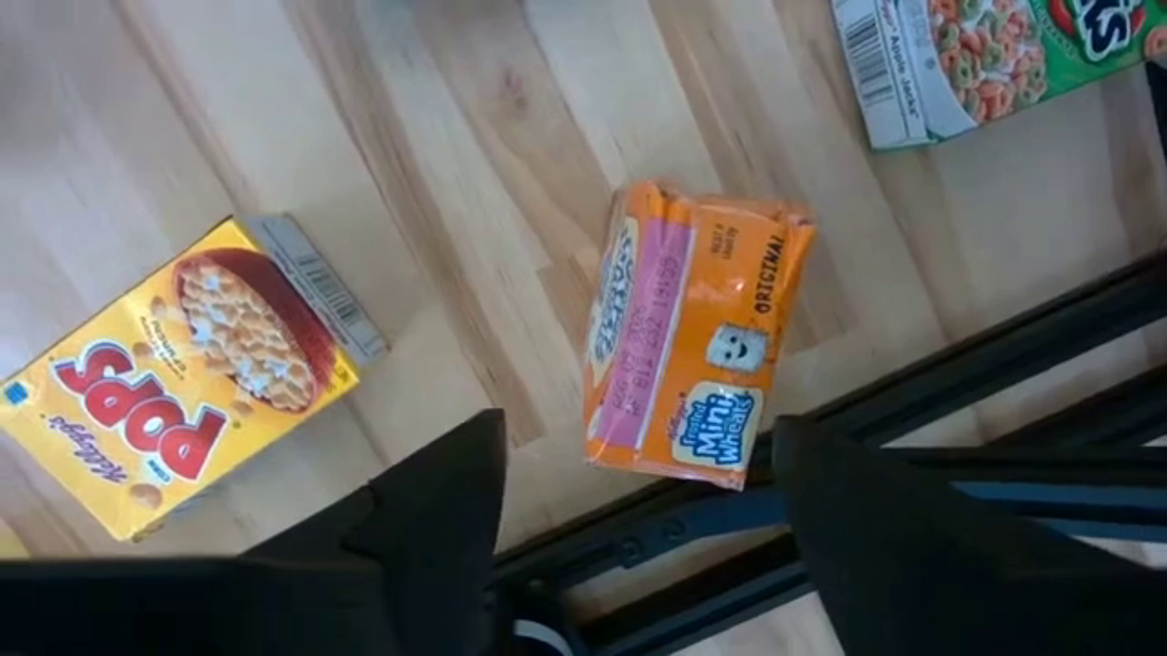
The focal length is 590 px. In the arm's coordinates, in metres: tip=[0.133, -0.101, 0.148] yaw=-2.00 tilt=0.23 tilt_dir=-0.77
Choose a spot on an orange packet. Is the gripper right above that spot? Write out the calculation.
Orange packet: at (695, 338)
Spot straight below the gripper: (622, 397)
Gap right in the image ≈ 0.017 m
Gap up in the image ≈ 0.014 m
Image right, in the arm's axes = (cos(yaw), sin(yaw)) = (cos(-2.00), sin(-2.00)) = (-0.416, -0.909)
Image up, in the arm's axes = (-sin(yaw), cos(yaw)) = (0.909, -0.416)
Move = gap right · image right + gap up · image up = 0.017 · (-0.416, -0.909) + 0.014 · (0.909, -0.416) = (0.006, -0.021) m
Target = tip + move = (0.133, -0.101) + (0.006, -0.021) = (0.139, -0.122) m
Distance to move = √(0.006² + (-0.021)²) = 0.022 m
Lined up (within 0.02 m)? 0.022 ≥ 0.02, so no
